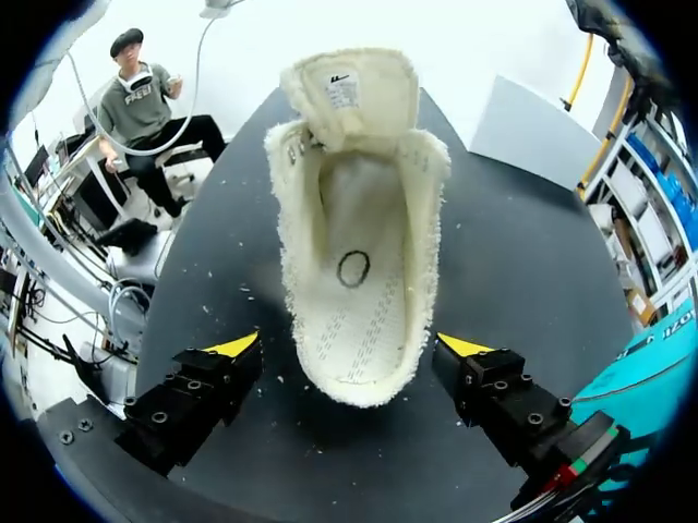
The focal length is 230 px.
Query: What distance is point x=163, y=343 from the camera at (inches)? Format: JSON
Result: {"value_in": 5.2}
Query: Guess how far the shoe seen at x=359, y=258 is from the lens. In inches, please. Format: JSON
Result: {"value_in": 6.8}
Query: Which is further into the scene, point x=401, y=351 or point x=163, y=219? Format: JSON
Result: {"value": "point x=163, y=219"}
